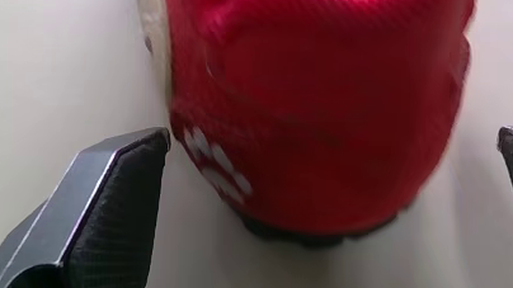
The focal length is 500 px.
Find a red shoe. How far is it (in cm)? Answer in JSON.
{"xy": [305, 37], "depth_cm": 6.3}
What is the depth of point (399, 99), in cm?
7.1
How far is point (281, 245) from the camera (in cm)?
10.7
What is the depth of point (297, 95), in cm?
6.9
